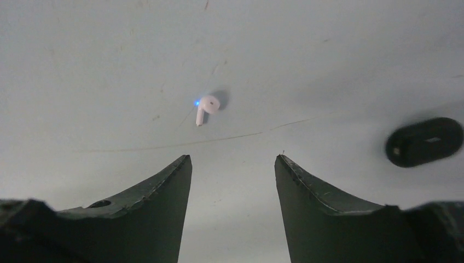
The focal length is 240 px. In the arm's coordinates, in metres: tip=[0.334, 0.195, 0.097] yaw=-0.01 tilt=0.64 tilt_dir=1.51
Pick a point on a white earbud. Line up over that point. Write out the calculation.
White earbud: at (208, 105)
Going straight down, the gripper lands at: (230, 129)
Offset right in the picture ≈ -0.020 m
Offset up in the picture ≈ 0.025 m
Picture right, in the arm's axes = (cos(yaw), sin(yaw)) = (cos(-0.01), sin(-0.01)) = (1.000, -0.010)
Picture up, in the arm's axes = (-sin(yaw), cos(yaw)) = (0.010, 1.000)
Move = offset right · picture right + offset up · picture up = -0.020 · (1.000, -0.010) + 0.025 · (0.010, 1.000) = (-0.020, 0.025) m
New position = tip + move = (0.334, 0.195) + (-0.020, 0.025) = (0.314, 0.220) m
Distance to move = √((-0.020)² + 0.025²) = 0.032 m
Lined up before the move (within 0.02 m)? 0.032 ≥ 0.02, so no
